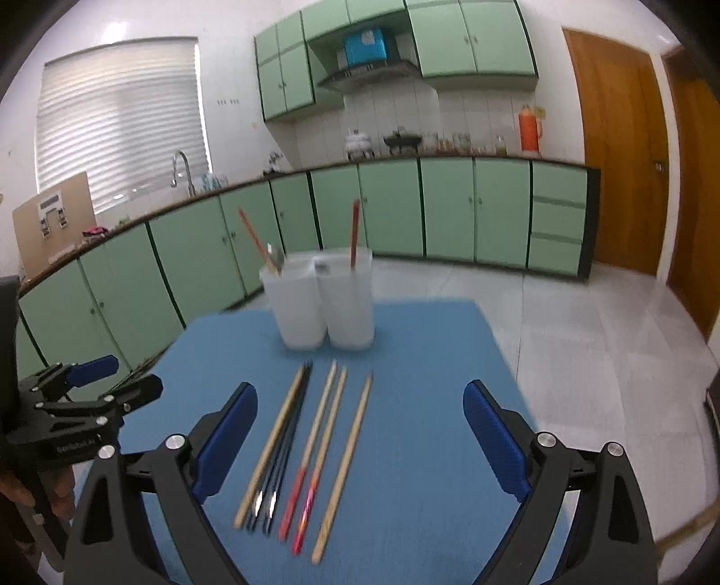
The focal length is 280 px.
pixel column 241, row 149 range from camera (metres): 2.00
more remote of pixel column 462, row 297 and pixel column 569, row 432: pixel column 462, row 297
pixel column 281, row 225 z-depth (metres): 1.94
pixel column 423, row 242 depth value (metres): 1.90
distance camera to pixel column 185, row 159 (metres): 1.46
